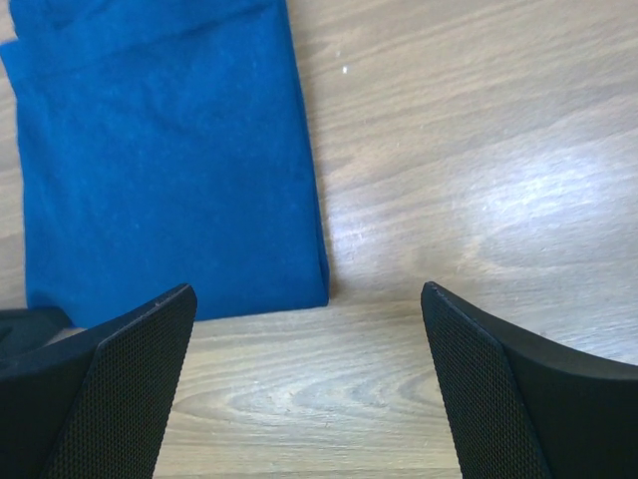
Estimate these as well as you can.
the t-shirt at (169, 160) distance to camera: 0.248 m
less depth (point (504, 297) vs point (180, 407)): Point (504, 297)
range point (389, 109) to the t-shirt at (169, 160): 0.140 m
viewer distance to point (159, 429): 0.118 m
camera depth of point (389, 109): 0.224 m
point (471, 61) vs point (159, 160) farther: Point (159, 160)
